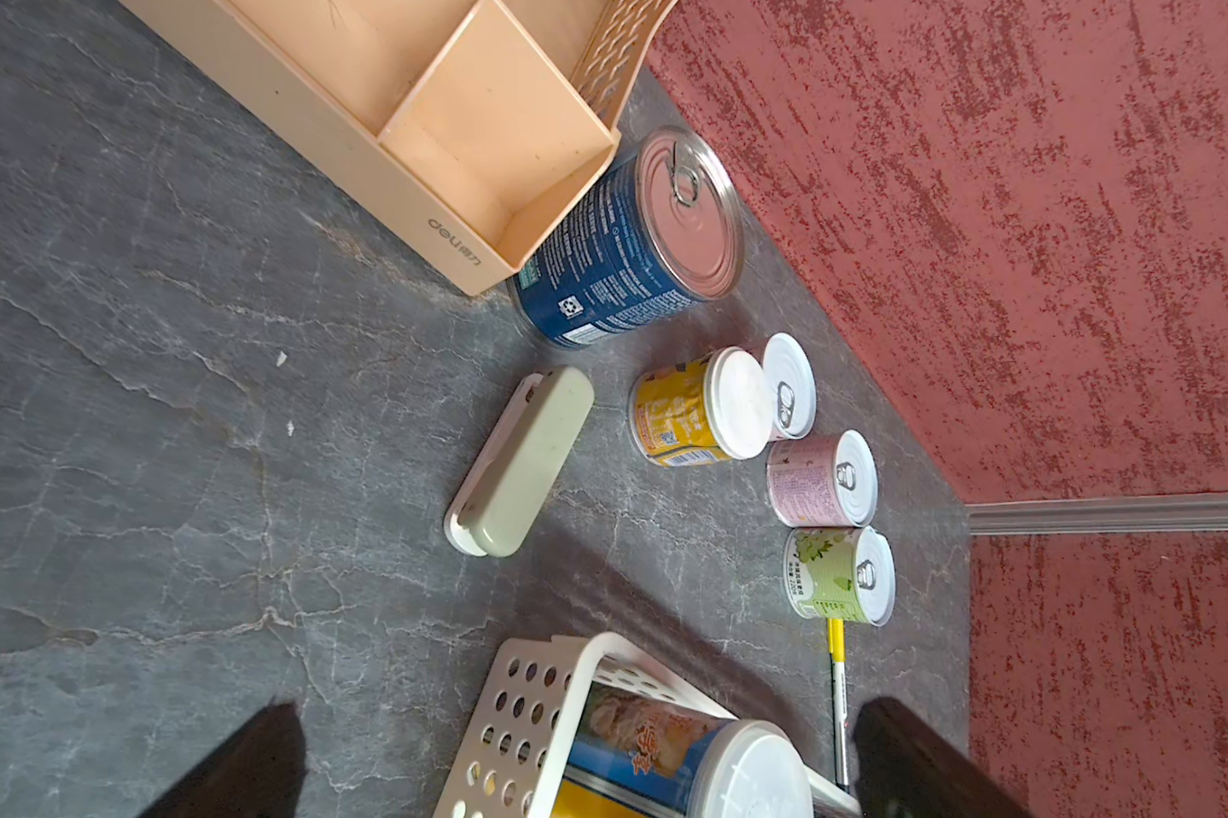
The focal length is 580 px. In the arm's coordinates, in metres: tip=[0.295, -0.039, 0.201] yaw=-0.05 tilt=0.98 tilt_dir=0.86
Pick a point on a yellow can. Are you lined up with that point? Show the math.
Yellow can: pixel (701, 405)
Spot straight below the gripper: (261, 627)
Gap right in the picture ≈ 0.215 m
Gap up in the picture ≈ 0.111 m
Picture right, in the arm's axes = (cos(yaw), sin(yaw)) = (cos(-0.05), sin(-0.05)) = (0.999, -0.050)
Picture up, in the arm's axes = (-sin(yaw), cos(yaw)) = (0.050, 0.999)
Move = gap right × picture right + gap up × picture up = 0.215 × (0.999, -0.050) + 0.111 × (0.050, 0.999) = (0.220, 0.100) m
Target = tip + move = (0.295, -0.039) + (0.220, 0.100) = (0.515, 0.061) m
Distance to move = √(0.220² + 0.100²) = 0.242 m
Lined up (within 0.02 m)? 0.242 ≥ 0.02, so no
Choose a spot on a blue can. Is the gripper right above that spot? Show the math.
Blue can: pixel (638, 256)
Spot straight below the gripper: (261, 627)
Gap right in the picture ≈ 0.119 m
Gap up in the picture ≈ 0.156 m
Picture right, in the arm's axes = (cos(yaw), sin(yaw)) = (cos(-0.05), sin(-0.05)) = (0.999, -0.050)
Picture up, in the arm's axes = (-sin(yaw), cos(yaw)) = (0.050, 0.999)
Move = gap right × picture right + gap up × picture up = 0.119 × (0.999, -0.050) + 0.156 × (0.050, 0.999) = (0.127, 0.150) m
Target = tip + move = (0.295, -0.039) + (0.127, 0.150) = (0.422, 0.111) m
Distance to move = √(0.127² + 0.150²) = 0.197 m
Lined up (within 0.02 m)? 0.197 ≥ 0.02, so no
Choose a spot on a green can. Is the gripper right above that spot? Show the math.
Green can: pixel (837, 562)
Spot straight below the gripper: (261, 627)
Gap right in the picture ≈ 0.411 m
Gap up in the picture ≈ 0.022 m
Picture right, in the arm's axes = (cos(yaw), sin(yaw)) = (cos(-0.05), sin(-0.05)) = (0.999, -0.050)
Picture up, in the arm's axes = (-sin(yaw), cos(yaw)) = (0.050, 0.999)
Move = gap right × picture right + gap up × picture up = 0.411 × (0.999, -0.050) + 0.022 × (0.050, 0.999) = (0.412, 0.001) m
Target = tip + move = (0.295, -0.039) + (0.412, 0.001) = (0.707, -0.038) m
Distance to move = √(0.412² + 0.001²) = 0.412 m
Lined up (within 0.02 m)? 0.412 ≥ 0.02, so no
